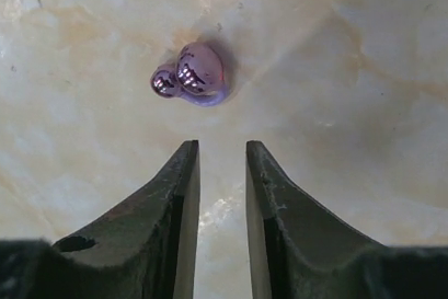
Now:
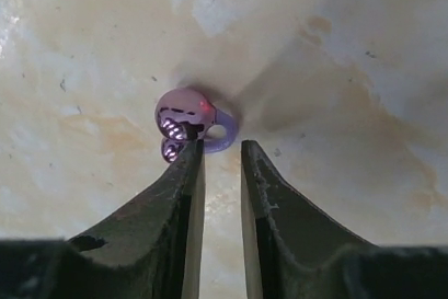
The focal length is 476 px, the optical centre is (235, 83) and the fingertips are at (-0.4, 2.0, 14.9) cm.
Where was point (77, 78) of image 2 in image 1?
out of view
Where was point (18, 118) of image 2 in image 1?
out of view
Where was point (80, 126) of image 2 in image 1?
[40, 20]
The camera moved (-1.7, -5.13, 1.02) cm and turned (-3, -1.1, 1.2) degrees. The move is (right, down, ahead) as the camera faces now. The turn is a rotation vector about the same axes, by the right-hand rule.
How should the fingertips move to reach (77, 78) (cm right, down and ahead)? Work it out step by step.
Same point in image 1: out of view, so can't triangulate
Depth ≈ 17.2 cm
Right of the camera = (x - centre x) · depth / focal length = (77 - 235) · 17.2 / 476 = -5.7 cm
Down from the camera = (y - centre y) · depth / focal length = (78 - 83) · 17.2 / 476 = -0.2 cm
From the fingertips = (right, down, depth) - fingertips = (-5.7, -0.2, 17.2) - (-0.4, 2.0, 14.9) = (-5.3, -2.2, 2.3) cm
If I closed now, would that point be between the fingertips? no
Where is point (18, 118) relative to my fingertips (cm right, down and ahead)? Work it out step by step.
Same point in image 1: out of view, so can't triangulate
Depth ≈ 19.5 cm
Right of the camera = (x - centre x) · depth / focal length = (18 - 235) · 19.5 / 476 = -8.9 cm
Down from the camera = (y - centre y) · depth / focal length = (118 - 83) · 19.5 / 476 = 1.4 cm
From the fingertips = (right, down, depth) - fingertips = (-8.9, 1.4, 19.5) - (-0.4, 2.0, 14.9) = (-8.5, -0.6, 4.6) cm
If I closed now, would that point be between the fingertips? no
